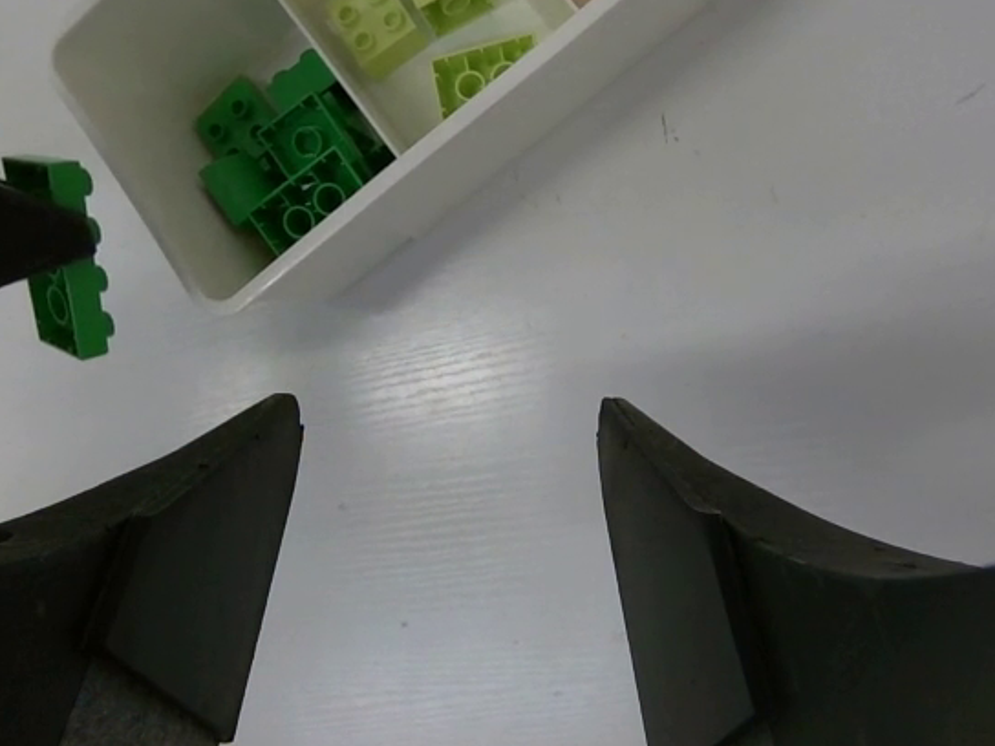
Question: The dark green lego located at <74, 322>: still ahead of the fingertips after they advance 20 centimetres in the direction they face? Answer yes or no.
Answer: no

